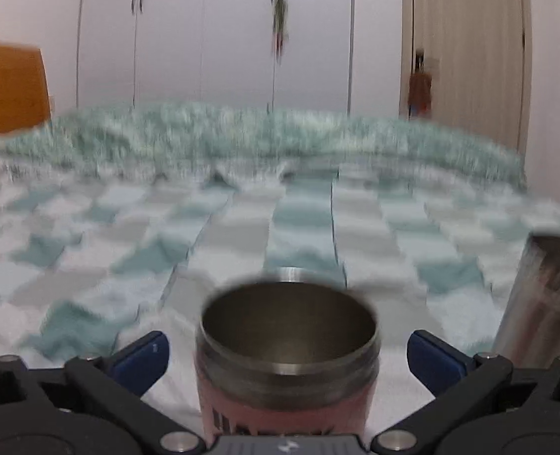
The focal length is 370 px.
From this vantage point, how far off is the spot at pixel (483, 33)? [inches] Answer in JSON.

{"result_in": 72.0}

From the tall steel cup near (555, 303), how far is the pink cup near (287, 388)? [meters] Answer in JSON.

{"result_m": 0.118}

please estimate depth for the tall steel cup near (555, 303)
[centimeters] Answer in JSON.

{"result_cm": 12.5}

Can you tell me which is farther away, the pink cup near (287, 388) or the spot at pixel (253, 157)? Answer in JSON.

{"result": "spot at pixel (253, 157)"}

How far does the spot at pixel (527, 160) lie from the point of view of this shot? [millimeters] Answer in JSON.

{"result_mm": 2048}

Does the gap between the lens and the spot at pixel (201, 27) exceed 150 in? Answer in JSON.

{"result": false}

